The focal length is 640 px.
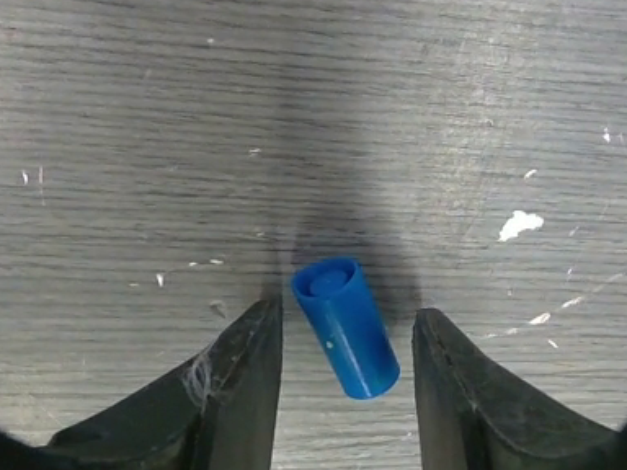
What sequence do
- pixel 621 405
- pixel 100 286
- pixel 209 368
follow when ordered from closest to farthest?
pixel 209 368 → pixel 100 286 → pixel 621 405

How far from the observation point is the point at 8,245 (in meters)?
0.14

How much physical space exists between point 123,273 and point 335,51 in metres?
0.07

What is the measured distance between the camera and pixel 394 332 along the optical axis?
0.514 ft

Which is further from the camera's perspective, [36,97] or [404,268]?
[404,268]

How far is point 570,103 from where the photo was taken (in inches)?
5.28

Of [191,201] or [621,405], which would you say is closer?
[191,201]

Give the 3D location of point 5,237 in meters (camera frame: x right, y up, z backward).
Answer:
(-0.064, -0.001, -0.137)

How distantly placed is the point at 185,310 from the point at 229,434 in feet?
0.22

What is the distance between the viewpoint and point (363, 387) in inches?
5.67

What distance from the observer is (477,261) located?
15.0 centimetres

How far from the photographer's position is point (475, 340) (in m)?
0.16

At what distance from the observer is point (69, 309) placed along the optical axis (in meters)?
0.15

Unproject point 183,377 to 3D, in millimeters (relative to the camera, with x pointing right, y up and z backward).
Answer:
(-20, -22, -99)

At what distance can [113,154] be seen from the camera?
131mm

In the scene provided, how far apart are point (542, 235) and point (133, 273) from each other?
94mm

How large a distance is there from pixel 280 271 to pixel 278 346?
0.66 inches

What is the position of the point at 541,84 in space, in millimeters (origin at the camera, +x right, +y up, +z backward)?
(48, 32, -132)

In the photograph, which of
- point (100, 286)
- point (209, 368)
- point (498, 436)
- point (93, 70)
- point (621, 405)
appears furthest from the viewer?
point (621, 405)

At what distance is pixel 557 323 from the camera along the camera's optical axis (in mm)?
160

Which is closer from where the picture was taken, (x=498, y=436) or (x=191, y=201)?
(x=498, y=436)
